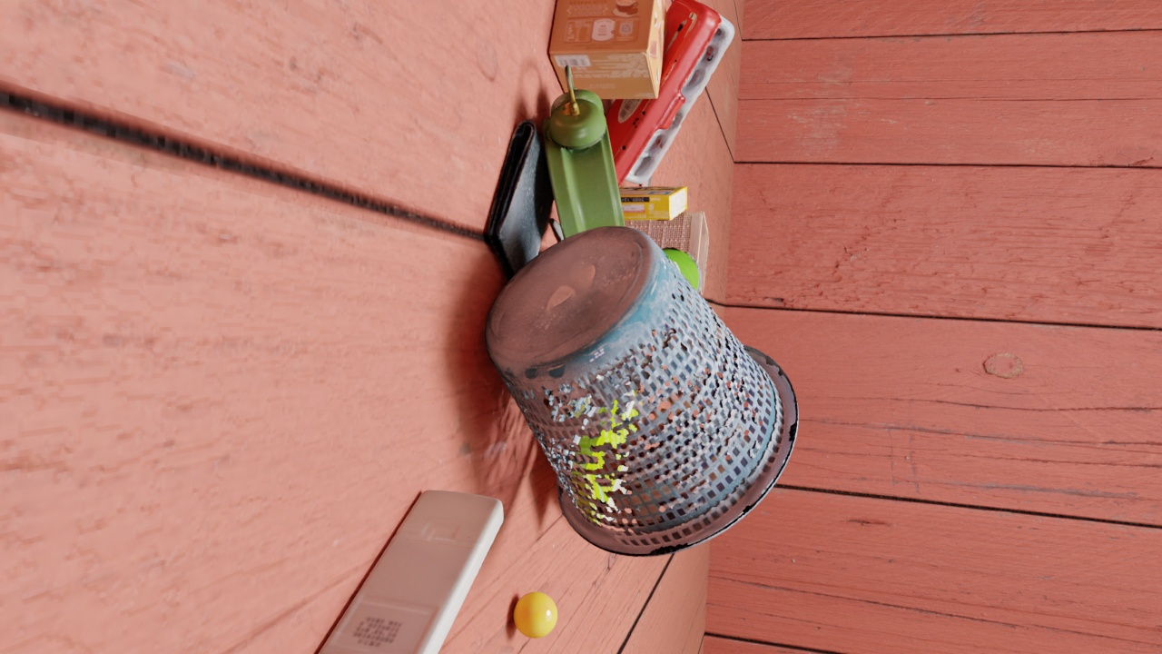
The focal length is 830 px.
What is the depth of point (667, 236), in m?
1.053
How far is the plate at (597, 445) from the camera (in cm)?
91.5
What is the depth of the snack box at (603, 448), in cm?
84.8
